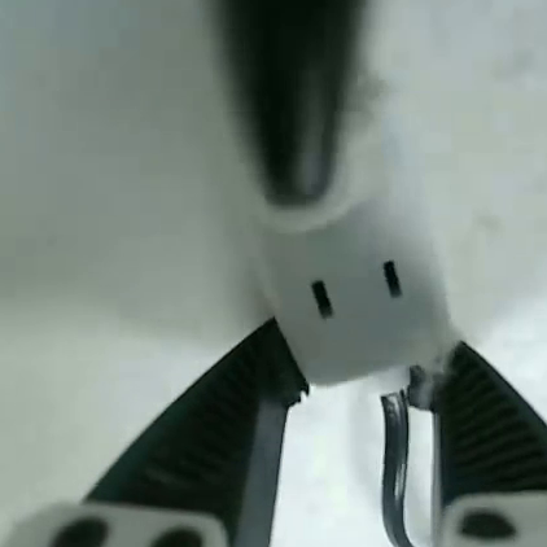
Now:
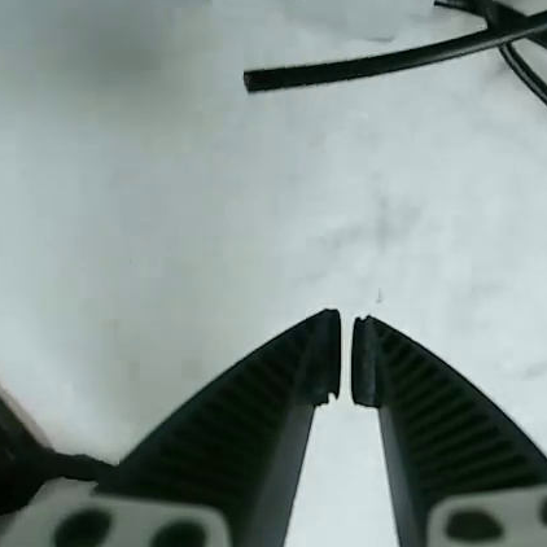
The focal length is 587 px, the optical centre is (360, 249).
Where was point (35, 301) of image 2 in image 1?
out of view
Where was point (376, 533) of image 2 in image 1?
out of view
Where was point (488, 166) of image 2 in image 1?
out of view
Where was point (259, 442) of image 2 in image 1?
on the gripper
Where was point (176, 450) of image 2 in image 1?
on the gripper
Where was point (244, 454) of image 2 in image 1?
on the gripper
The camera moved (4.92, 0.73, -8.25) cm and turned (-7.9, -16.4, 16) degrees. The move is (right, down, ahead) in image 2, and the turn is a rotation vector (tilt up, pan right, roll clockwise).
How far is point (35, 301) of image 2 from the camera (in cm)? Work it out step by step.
In image 1: out of view, so can't triangulate
Depth ≈ 21.6 cm
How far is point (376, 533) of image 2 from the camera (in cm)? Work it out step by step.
In image 1: out of view, so can't triangulate
Depth ≈ 27.1 cm
